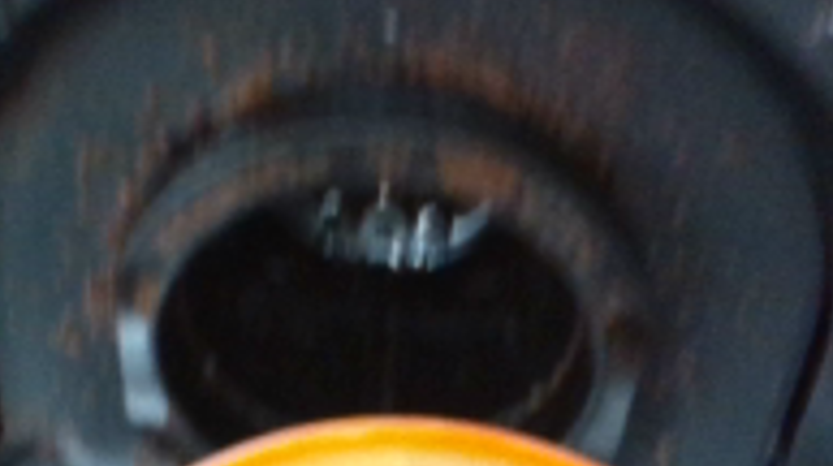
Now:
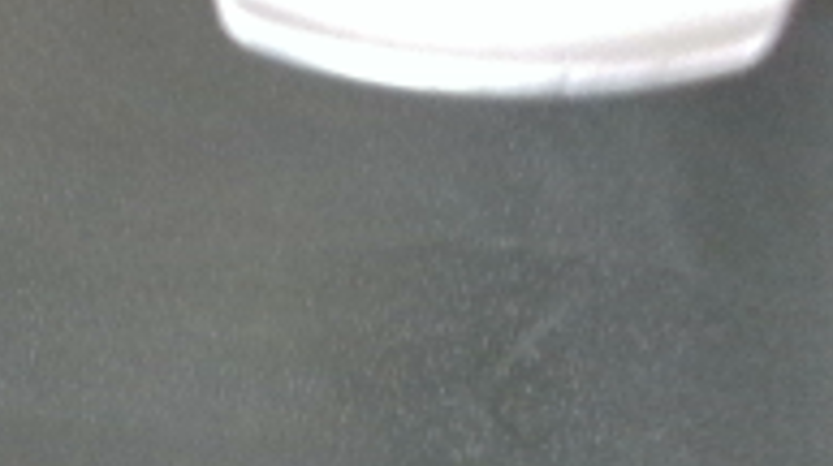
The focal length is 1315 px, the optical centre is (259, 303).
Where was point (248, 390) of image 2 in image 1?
out of view
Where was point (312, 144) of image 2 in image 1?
out of view
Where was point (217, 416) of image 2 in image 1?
out of view
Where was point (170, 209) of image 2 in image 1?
out of view
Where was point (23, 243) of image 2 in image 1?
out of view
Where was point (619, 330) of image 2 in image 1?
out of view
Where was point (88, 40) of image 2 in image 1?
out of view
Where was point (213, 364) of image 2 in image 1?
out of view
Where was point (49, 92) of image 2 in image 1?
out of view
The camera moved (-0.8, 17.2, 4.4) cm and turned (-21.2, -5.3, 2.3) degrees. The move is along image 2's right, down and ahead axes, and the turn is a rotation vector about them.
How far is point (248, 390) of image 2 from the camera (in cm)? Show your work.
Same point in image 1: out of view, so can't triangulate
Depth ≈ 33.6 cm
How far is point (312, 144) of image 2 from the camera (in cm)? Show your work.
Same point in image 1: out of view, so can't triangulate
Depth ≈ 37.4 cm
